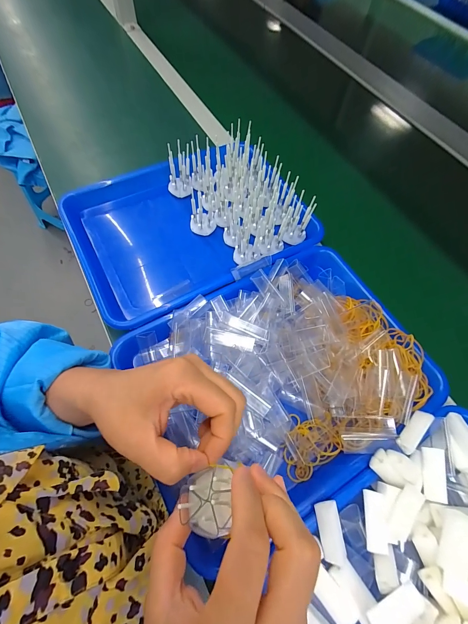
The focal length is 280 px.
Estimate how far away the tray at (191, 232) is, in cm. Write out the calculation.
Opposite edges: (85, 276), (297, 179)
True size ≈ 34.1 cm
Size in pixels = √((297 - 85)² + (276 - 179)²) = 233 px
Depth = focal length × true size / size in pixels = 280 × 34.1 / 233 = 41.0 cm
